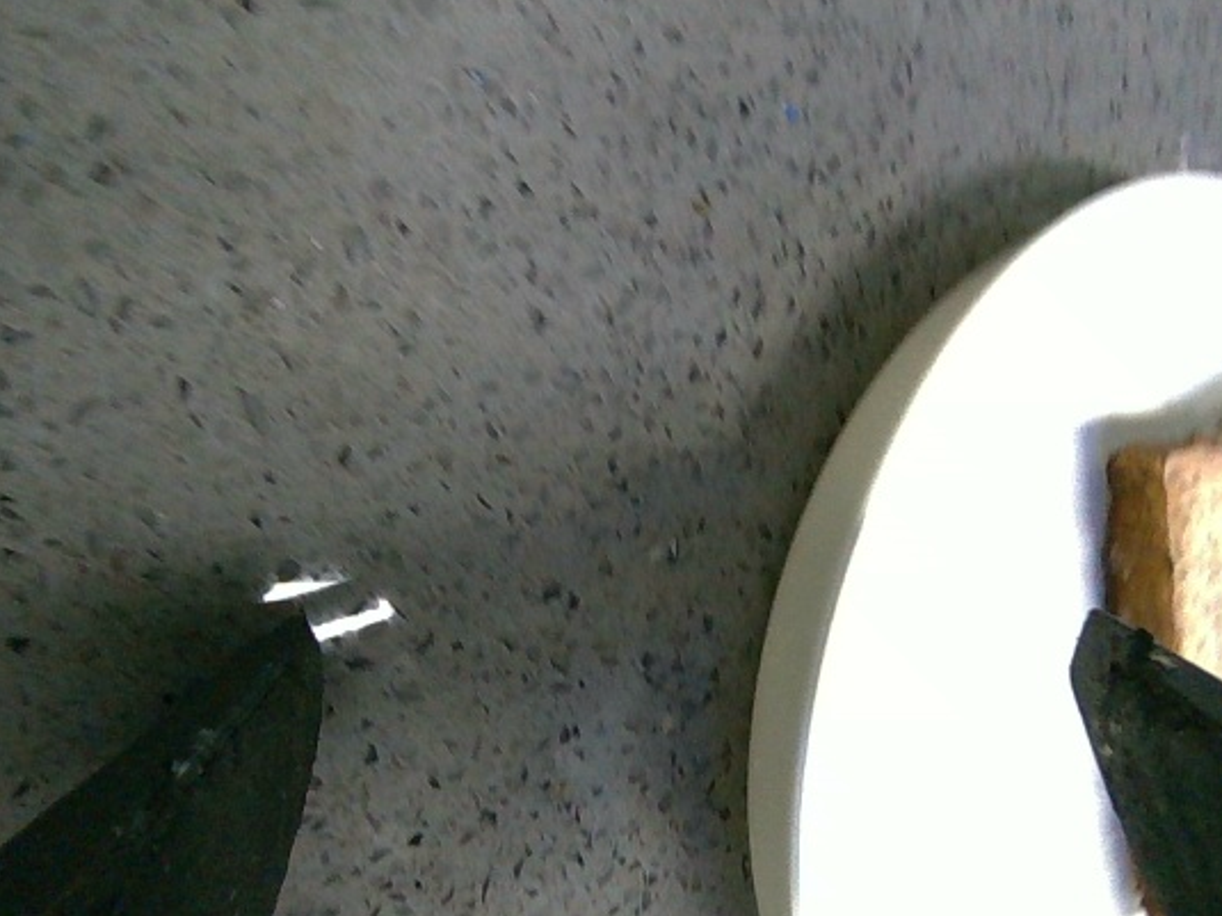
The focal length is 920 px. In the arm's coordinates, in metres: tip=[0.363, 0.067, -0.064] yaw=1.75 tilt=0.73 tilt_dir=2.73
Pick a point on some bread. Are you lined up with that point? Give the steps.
Bread: at (1220, 519)
Where the gripper would land if lowered straight down: (594, 622)
Offset right in the picture ≈ 0.119 m
Offset up in the picture ≈ 0.016 m
Picture right, in the arm's axes = (cos(yaw), sin(yaw)) = (cos(1.75), sin(1.75)) = (-0.178, 0.984)
Picture up, in the arm's axes = (-sin(yaw), cos(yaw)) = (-0.984, -0.178)
Move = offset right · picture right + offset up · picture up = 0.119 · (-0.178, 0.984) + 0.016 · (-0.984, -0.178) = (-0.037, 0.114) m
Goal = tip + move = (0.363, 0.067) + (-0.037, 0.114) = (0.326, 0.181) m
Distance to move = √((-0.037)² + 0.114²) = 0.120 m
Lined up (within 0.02 m)? 0.120 ≥ 0.02, so no
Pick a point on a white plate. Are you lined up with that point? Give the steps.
White plate: at (935, 850)
Where the gripper would land if lowered straight down: (594, 622)
Offset right in the picture ≈ 0.068 m
Offset up in the picture ≈ -0.042 m
Picture right, in the arm's axes = (cos(yaw), sin(yaw)) = (cos(1.75), sin(1.75)) = (-0.178, 0.984)
Picture up, in the arm's axes = (-sin(yaw), cos(yaw)) = (-0.984, -0.178)
Move = offset right · picture right + offset up · picture up = 0.068 · (-0.178, 0.984) + (-0.042) · (-0.984, -0.178) = (0.029, 0.074) m
Goal = tip + move = (0.363, 0.067) + (0.029, 0.074) = (0.392, 0.141) m
Distance to move = √(0.029² + 0.074²) = 0.079 m
Lined up (within 0.02 m)? 0.079 ≥ 0.02, so no
